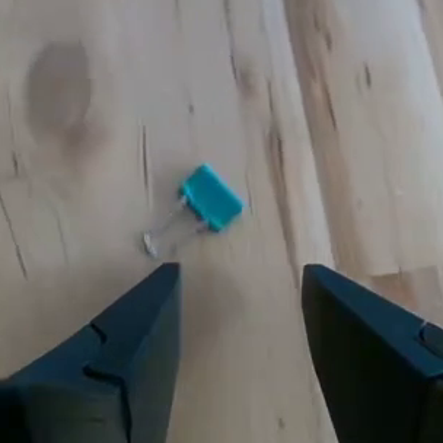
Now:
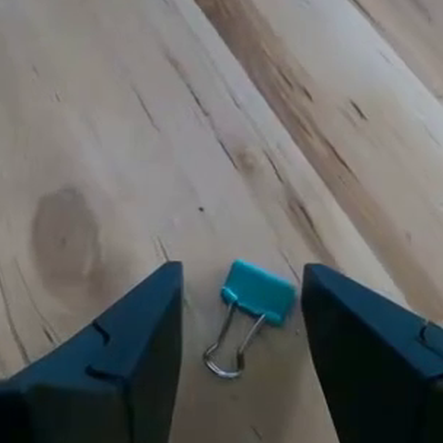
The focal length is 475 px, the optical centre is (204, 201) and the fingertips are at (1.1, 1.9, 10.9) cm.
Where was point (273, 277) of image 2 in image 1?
[229, 191]
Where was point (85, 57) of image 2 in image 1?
out of view
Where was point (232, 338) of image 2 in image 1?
[175, 229]
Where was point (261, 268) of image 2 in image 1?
[223, 180]
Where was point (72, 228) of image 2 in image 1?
[69, 81]
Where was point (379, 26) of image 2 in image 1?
[422, 4]
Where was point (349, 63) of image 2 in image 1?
[379, 28]
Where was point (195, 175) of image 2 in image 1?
[197, 76]
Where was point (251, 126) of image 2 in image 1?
[266, 50]
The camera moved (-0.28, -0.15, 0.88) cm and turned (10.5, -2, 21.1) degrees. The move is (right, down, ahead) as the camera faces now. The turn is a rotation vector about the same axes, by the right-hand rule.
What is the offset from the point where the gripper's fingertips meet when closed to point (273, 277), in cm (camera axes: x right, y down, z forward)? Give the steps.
Same point in image 1: (229, 191)
Lens distortion: small
With the camera's turn undone = (229, 191) rotated by (-10.5, 2, -21.1) degrees = (256, 265)
Parallax in x = 256 - 273 = -17 px
Pixels from centre = 256 - 204 = 52 px
Depth = (focal length * move right - pixels from centre * move ahead) / parallax = (475 * (-0.28) - 52 * 0.88) / (-17) = (-133 - 45.76) / (-17) = -178.76 / (-17) = 10.5 cm
Right of the camera = (x - centre x) * depth / focal length = (273 - 204) * 10.5 / 475 = 1.5 cm
Down from the camera = (y - centre y) * depth / focal length = (277 - 201) * 10.5 / 475 = 1.7 cm
From the fingertips = (right, down, depth) - fingertips = (1.5, 1.7, 10.5) - (1.1, 1.9, 10.9) = (0.4, -0.2, -0.4) cm
Between the fingers? yes
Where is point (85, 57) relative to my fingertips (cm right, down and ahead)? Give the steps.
Same point in image 1: out of view, so can't triangulate
Estimated depth ~ 14.0 cm
Right of the camera = (x - centre x) * depth / focal length = (85 - 204) * 14.0 / 475 = -3.5 cm
Down from the camera = (y - centre y) * depth / focal length = (57 - 201) * 14.0 / 475 = -4.2 cm
From the fingertips = (right, down, depth) - fingertips = (-3.5, -4.2, 14.0) - (1.1, 1.9, 10.9) = (-4.6, -6.1, 3.1) cm
Between the fingers? no
